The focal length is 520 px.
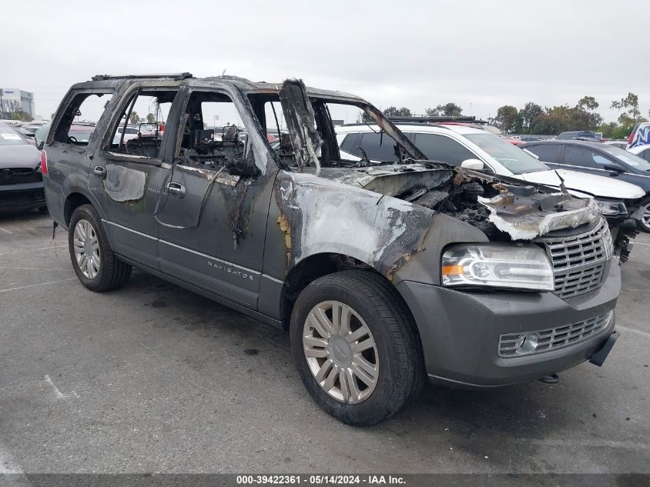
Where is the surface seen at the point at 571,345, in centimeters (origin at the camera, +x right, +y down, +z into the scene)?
(129, 54, 275)

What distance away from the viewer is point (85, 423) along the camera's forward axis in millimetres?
2925

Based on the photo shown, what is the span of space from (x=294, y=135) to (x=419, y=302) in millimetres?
1539

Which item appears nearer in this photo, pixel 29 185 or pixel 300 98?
pixel 300 98

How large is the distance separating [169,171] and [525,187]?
8.69ft

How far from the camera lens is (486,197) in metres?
3.84

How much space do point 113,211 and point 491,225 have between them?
10.6ft

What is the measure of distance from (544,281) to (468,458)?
1.00 metres

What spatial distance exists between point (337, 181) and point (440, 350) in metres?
1.21

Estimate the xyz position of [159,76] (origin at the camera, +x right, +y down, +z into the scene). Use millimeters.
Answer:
(-1379, -1396, 4378)

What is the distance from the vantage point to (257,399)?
326cm

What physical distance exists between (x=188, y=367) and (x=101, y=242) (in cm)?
177

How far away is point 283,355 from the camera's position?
12.8 feet

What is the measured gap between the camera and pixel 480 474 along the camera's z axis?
2.61 meters

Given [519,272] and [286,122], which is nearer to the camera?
[519,272]

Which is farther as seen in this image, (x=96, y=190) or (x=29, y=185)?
(x=29, y=185)

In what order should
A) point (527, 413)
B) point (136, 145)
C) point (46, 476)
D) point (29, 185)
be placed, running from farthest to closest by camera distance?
1. point (29, 185)
2. point (136, 145)
3. point (527, 413)
4. point (46, 476)

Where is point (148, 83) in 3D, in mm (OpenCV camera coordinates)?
(-1490, -1351, 4421)

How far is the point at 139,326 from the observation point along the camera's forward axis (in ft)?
14.2

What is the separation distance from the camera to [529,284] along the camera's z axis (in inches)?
101

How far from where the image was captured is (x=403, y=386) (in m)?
2.70

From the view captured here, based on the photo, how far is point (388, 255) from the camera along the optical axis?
106 inches

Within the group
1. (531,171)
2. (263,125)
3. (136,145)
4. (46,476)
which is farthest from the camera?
(531,171)
